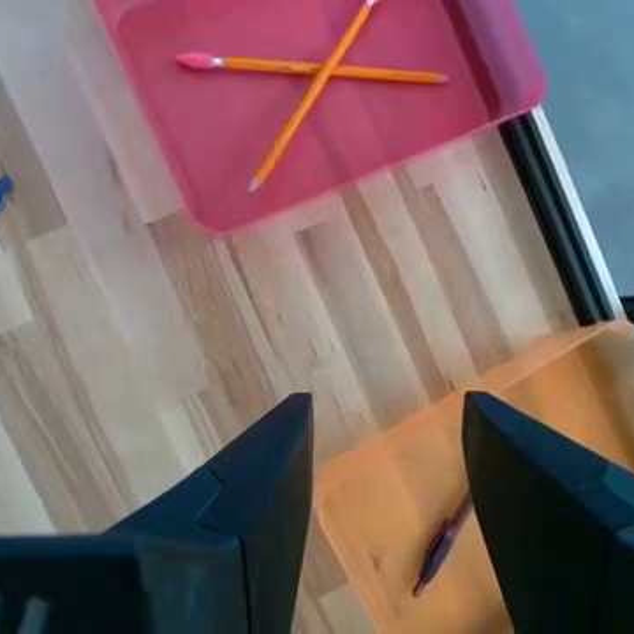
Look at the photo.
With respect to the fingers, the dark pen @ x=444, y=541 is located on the right.
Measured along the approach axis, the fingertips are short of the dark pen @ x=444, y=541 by 0.241 m.
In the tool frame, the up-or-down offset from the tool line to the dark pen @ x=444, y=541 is 0.246 m down.
